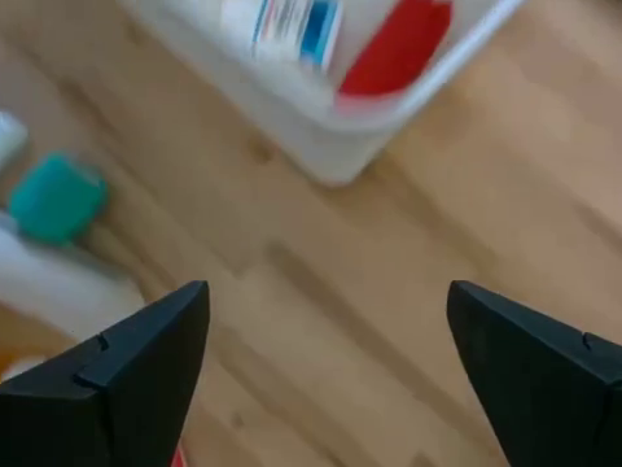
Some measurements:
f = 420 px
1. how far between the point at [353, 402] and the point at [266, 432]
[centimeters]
6.8 cm.
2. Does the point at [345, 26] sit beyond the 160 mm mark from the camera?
Yes.
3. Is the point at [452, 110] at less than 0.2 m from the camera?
No.
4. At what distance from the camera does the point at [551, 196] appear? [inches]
12.6 in.
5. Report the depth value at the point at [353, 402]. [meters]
0.311 m.
